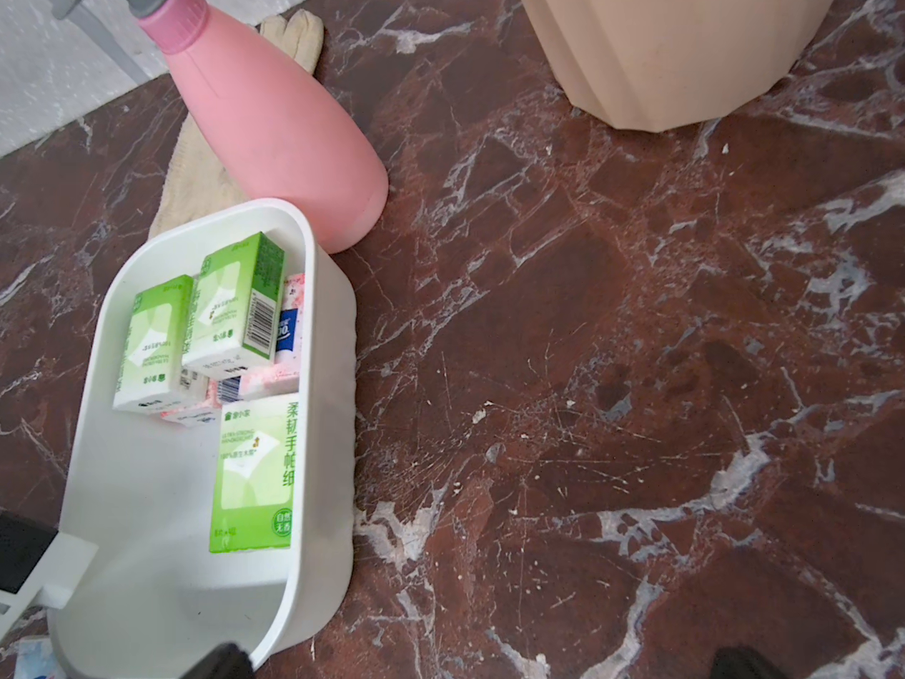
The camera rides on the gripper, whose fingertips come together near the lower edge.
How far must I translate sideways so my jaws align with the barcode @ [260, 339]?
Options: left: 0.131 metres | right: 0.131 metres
left: 0.131 metres
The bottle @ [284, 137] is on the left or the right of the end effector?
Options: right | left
left
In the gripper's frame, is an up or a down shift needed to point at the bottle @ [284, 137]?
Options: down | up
up
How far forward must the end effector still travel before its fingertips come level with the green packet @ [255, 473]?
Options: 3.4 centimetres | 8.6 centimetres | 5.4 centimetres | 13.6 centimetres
13.6 centimetres
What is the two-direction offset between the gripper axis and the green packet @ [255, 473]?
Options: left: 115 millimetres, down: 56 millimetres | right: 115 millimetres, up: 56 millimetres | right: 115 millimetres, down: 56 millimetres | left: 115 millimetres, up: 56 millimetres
left: 115 millimetres, down: 56 millimetres
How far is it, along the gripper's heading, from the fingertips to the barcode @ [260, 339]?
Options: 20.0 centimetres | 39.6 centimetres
20.0 centimetres
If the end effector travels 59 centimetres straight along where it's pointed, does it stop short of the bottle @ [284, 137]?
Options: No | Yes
No
